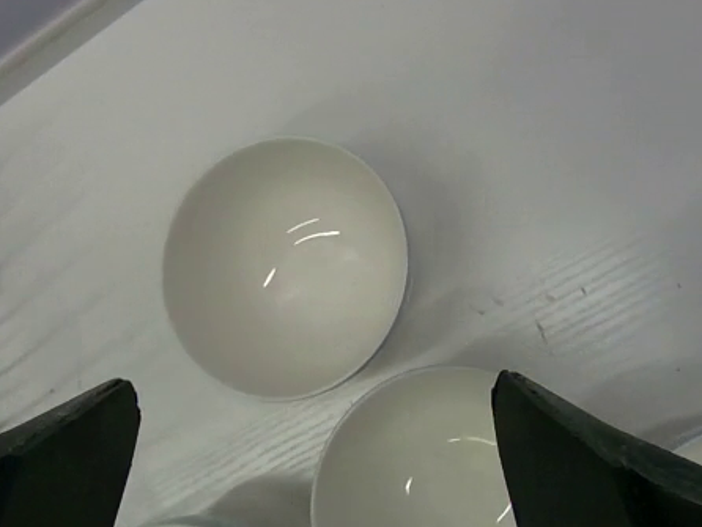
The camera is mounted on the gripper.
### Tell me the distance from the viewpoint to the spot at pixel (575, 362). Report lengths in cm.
29.1 cm

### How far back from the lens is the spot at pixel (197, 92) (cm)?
36.3 cm

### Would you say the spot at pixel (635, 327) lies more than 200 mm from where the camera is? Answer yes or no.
yes

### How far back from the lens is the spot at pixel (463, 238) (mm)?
312 mm

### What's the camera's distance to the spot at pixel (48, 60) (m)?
0.394 m

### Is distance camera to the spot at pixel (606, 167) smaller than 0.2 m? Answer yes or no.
no

